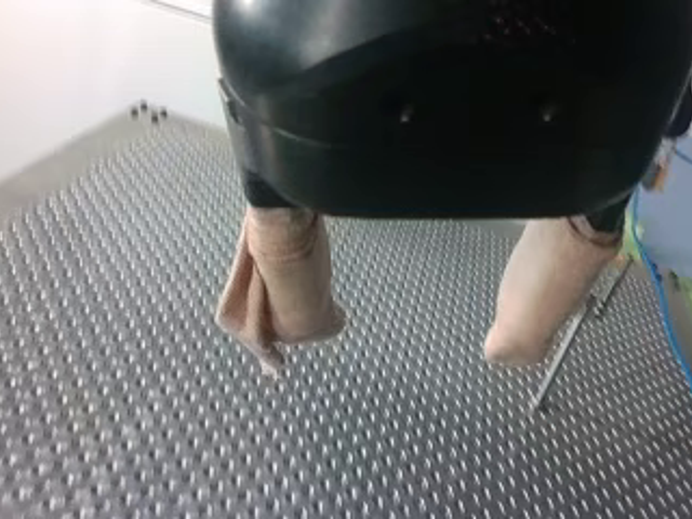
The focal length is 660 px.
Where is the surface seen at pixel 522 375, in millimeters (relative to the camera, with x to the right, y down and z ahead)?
(174, 115, 639)

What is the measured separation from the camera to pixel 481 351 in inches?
25.89

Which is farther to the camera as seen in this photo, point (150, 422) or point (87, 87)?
point (87, 87)

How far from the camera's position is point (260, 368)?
56.5 centimetres

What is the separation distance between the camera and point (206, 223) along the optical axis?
748mm

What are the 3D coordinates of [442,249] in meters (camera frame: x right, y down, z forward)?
(0.123, -0.012, 0.833)

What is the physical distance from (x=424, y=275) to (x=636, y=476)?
1.032 feet

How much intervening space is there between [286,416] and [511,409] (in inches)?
8.28

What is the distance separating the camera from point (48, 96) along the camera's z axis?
1500 mm

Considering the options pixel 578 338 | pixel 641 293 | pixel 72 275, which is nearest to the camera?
pixel 72 275

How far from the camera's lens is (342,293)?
694mm

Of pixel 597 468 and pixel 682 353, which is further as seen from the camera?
pixel 682 353

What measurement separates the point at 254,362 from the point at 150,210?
10.36 inches

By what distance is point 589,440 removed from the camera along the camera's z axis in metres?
0.579

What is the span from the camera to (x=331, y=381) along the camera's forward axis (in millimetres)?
570

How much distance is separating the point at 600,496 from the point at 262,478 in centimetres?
27.5

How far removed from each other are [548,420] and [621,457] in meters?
0.069

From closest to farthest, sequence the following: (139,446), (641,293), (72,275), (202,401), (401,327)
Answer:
1. (139,446)
2. (202,401)
3. (72,275)
4. (401,327)
5. (641,293)

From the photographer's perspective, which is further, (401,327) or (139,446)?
(401,327)

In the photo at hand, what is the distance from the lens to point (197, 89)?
1.431m

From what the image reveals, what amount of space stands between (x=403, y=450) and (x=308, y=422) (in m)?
0.079

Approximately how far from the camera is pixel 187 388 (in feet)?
1.730

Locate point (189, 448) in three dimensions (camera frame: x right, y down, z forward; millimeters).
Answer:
(-113, 136, 477)
